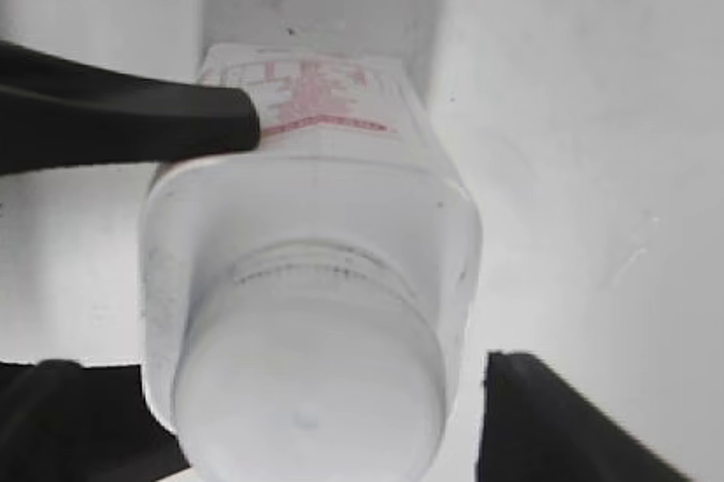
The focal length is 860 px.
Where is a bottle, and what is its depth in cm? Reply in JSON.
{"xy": [311, 262], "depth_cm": 12.3}
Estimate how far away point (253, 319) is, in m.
0.114
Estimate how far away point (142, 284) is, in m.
0.145
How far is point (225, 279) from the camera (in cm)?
12.6
